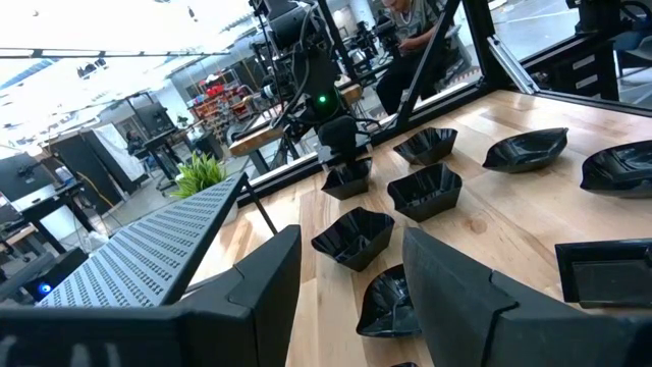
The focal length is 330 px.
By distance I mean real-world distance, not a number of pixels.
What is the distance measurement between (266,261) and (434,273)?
0.04 meters

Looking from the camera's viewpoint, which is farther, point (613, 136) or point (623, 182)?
point (613, 136)

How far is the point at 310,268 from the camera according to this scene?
1.384 ft

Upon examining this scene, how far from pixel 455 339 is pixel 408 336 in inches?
8.79

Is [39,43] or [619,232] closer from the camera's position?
[619,232]

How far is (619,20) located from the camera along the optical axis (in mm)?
571

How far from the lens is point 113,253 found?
0.42 meters

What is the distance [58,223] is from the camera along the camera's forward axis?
3.02 metres

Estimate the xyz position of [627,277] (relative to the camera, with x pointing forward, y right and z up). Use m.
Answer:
(0.235, 0.215, -0.066)

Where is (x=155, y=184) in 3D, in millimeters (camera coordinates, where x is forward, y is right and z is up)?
(3599, -1898, 26)

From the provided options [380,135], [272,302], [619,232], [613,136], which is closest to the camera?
[272,302]

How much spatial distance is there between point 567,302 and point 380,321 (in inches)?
5.68

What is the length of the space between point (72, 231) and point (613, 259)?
152.64 inches

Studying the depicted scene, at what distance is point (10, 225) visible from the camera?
2.74 meters

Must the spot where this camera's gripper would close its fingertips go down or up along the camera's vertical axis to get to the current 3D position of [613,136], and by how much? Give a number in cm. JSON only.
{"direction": "up", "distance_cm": 7.8}

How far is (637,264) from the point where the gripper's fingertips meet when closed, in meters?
0.26

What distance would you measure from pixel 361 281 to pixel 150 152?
380.1 centimetres

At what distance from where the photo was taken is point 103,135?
11.170 ft

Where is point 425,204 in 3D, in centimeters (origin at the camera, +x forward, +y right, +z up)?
(39.5, 11.6, -2.2)

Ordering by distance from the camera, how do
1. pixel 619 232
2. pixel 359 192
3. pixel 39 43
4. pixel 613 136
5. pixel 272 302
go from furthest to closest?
pixel 39 43 → pixel 359 192 → pixel 613 136 → pixel 619 232 → pixel 272 302

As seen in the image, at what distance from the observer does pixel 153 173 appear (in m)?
3.66

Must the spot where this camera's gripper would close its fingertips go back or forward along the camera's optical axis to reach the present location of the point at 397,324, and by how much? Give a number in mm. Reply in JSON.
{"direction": "forward", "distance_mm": 173}

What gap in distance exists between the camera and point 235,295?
0.06m

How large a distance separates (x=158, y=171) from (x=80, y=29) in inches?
74.46

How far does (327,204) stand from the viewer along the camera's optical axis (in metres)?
0.57

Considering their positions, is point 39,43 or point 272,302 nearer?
point 272,302

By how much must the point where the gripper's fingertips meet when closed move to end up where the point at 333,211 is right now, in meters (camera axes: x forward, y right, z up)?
(0.424, -0.002, -0.022)
